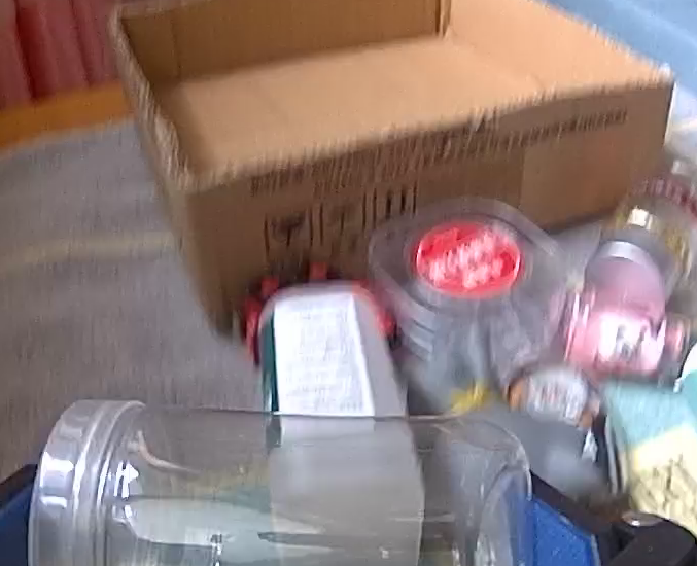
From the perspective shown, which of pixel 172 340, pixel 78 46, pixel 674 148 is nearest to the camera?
pixel 172 340

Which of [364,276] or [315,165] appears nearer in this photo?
[315,165]

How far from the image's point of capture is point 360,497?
0.412 feet

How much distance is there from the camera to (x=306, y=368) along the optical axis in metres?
0.230

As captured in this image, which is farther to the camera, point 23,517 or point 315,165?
point 315,165

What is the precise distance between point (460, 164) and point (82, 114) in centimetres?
29.3

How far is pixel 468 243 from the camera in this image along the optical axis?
0.315 meters

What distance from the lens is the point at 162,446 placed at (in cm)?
12.5

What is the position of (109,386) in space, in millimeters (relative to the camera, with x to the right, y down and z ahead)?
(-97, 42, 301)

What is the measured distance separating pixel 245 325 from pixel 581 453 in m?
0.150

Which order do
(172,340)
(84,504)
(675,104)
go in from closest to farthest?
(84,504), (172,340), (675,104)

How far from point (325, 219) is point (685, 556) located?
24.5 cm

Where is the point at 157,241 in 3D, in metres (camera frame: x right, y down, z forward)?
(-0.096, -0.021, 0.378)

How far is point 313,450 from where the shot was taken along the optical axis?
13.1cm

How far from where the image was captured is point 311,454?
131mm

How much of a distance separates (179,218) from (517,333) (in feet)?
0.473

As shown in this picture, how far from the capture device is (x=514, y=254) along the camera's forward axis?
310 millimetres

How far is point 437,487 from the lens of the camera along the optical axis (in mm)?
127

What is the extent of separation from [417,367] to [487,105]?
9.96 inches

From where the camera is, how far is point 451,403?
0.828ft

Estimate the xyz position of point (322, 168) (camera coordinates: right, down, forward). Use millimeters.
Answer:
(-10, -45, 300)

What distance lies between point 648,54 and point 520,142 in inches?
30.94

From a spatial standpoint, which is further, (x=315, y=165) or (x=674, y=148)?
(x=674, y=148)
